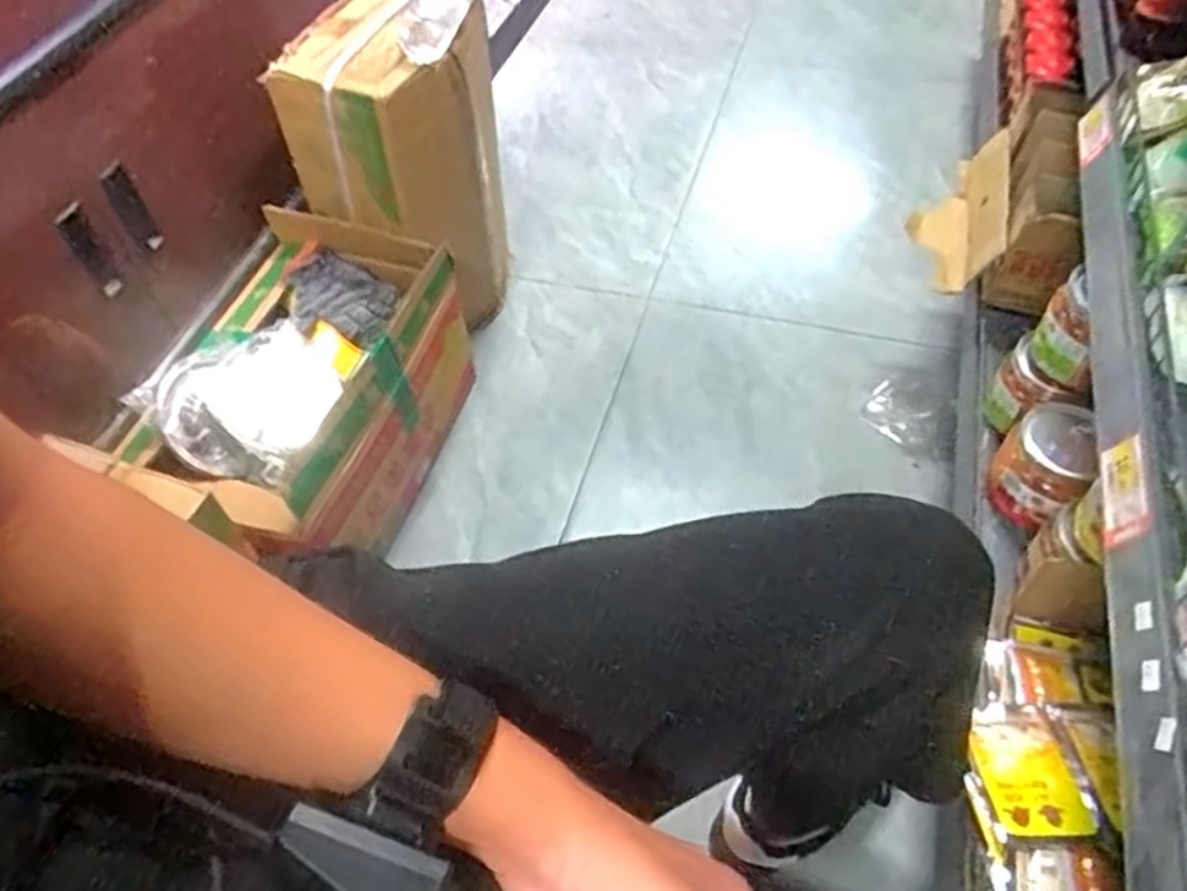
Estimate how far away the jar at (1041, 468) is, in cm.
86.6
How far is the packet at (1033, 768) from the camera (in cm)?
68.8
